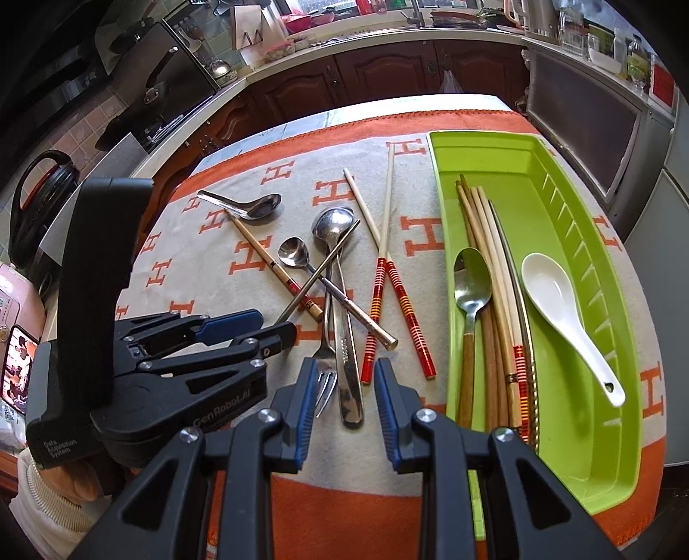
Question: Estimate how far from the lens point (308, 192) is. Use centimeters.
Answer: 27.9 cm

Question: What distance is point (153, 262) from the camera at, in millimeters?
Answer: 326 mm

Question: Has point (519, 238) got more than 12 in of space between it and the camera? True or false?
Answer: False

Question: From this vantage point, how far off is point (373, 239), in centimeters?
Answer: 21.9 cm

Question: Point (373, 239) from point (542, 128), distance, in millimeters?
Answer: 952 mm

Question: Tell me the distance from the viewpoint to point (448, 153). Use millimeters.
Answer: 217 mm

